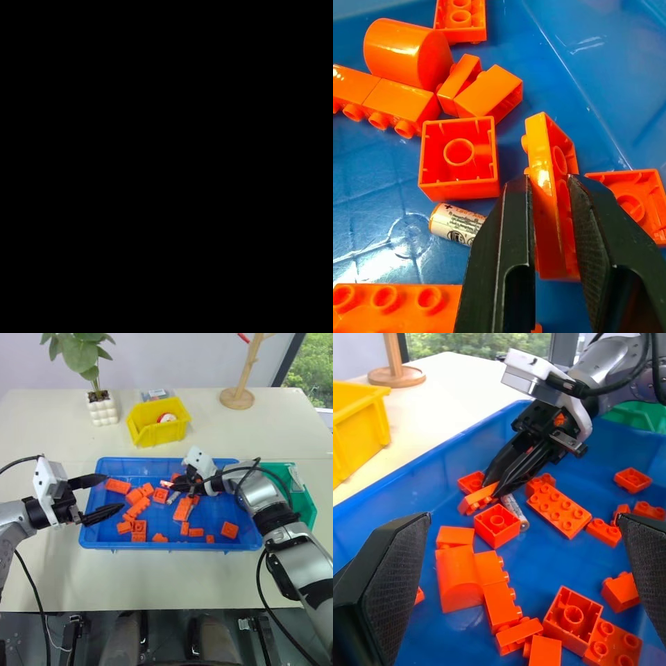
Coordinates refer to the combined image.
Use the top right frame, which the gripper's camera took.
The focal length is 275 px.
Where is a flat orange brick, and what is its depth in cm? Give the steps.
Location: (551, 155)
Edges: (547, 115), (559, 279)
Apparent span = sqrt((559 - 547)**2 + (279 - 115)**2) = 164 px
Real span ~ 6.3 cm
Distance = focal length * real span / apparent span = 275 * 6.3 / 164 = 10.6 cm
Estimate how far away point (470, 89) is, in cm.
13.6
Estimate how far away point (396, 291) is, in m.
0.093
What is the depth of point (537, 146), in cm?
10.6
